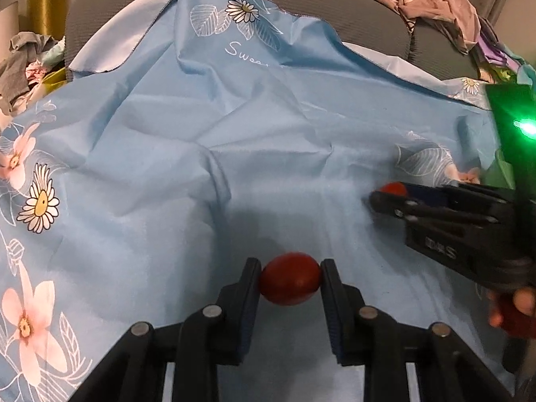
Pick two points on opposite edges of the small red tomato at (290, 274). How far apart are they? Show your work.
True span: about 2.5 cm
Endpoints: (290, 252), (290, 305)
Span in the image = 305 - 252 = 53 px
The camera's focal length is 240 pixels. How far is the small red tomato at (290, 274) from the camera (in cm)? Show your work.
Depth = focal length * true span / span in the image = 240 * 2.5 / 53 = 11.3 cm
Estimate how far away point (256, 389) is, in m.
0.113
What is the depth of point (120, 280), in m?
0.127
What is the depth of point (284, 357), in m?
0.130
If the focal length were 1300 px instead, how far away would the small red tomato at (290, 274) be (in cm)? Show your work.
Depth = focal length * true span / span in the image = 1300 * 2.5 / 53 = 61.3 cm
